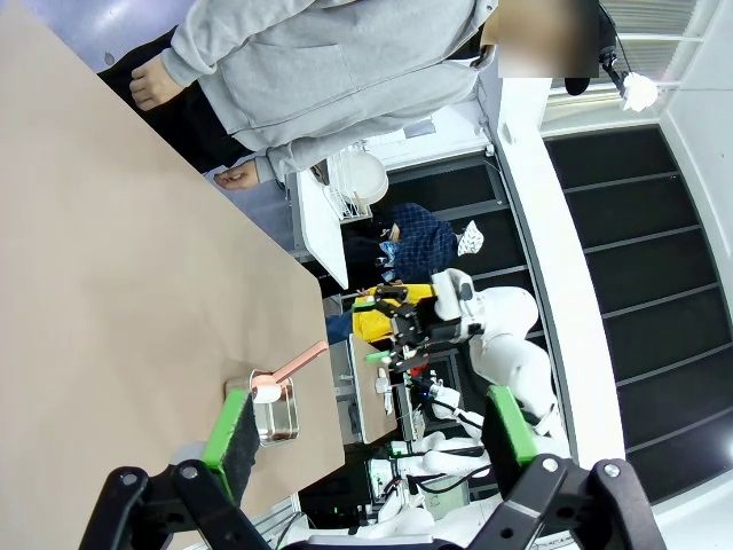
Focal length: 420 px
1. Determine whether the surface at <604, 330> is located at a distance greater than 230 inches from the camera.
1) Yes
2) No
2)
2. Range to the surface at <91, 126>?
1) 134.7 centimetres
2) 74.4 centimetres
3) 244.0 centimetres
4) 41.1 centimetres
4)
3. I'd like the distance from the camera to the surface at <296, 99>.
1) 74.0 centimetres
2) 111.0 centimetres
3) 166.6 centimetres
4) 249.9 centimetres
1)
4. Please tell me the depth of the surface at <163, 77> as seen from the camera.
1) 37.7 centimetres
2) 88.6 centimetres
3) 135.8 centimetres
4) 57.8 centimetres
4)
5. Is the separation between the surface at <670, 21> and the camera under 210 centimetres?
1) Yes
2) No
2)
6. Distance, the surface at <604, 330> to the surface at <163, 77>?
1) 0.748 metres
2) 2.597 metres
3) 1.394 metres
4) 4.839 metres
4)
